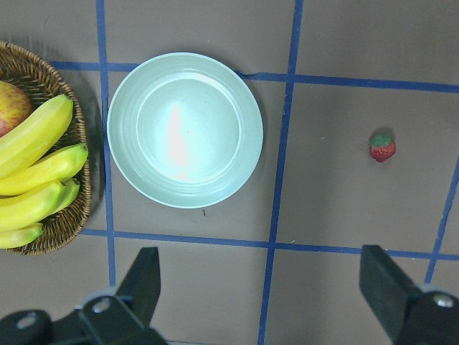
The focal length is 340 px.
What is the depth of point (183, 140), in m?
0.445
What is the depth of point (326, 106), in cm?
43.3
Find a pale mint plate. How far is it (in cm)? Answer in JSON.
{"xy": [185, 125], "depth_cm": 44.0}
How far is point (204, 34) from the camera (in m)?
0.412
